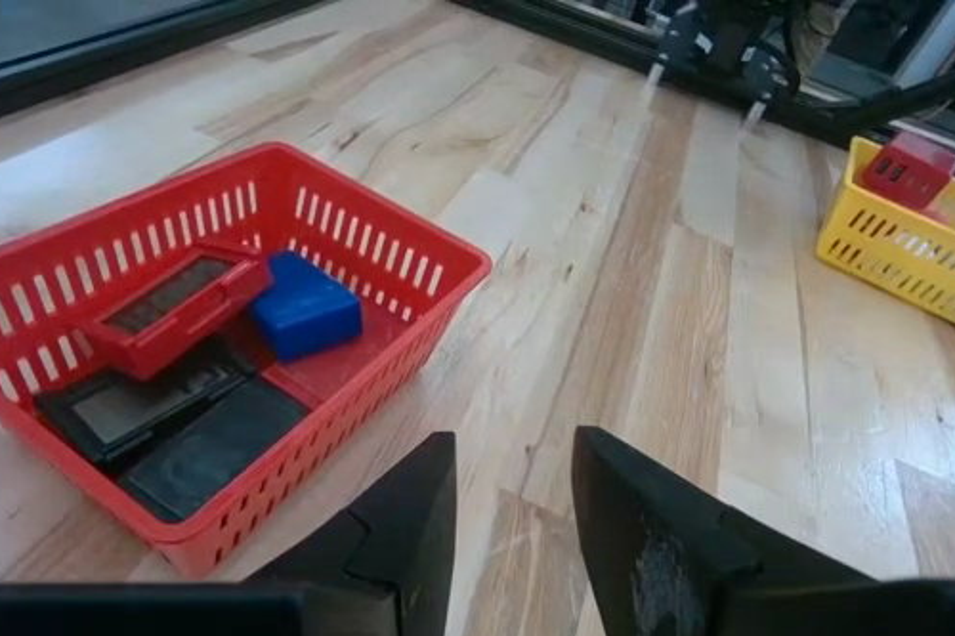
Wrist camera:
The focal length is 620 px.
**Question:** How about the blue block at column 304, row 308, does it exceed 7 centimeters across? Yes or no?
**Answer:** No.

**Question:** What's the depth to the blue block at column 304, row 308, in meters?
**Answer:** 0.230

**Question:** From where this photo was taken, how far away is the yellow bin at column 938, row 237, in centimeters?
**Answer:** 38.1

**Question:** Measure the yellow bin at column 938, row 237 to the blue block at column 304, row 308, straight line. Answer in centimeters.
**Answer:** 39.0

